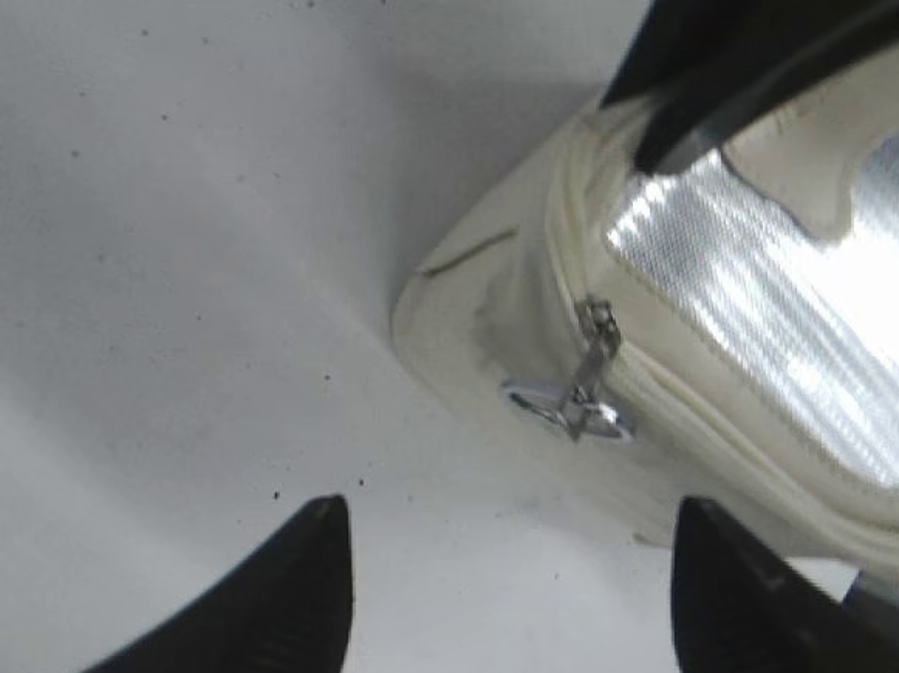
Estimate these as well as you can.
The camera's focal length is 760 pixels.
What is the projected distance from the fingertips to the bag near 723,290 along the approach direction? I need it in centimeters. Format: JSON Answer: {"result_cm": 6.6}
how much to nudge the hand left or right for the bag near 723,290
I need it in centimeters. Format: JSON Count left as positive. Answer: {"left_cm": -4.8}
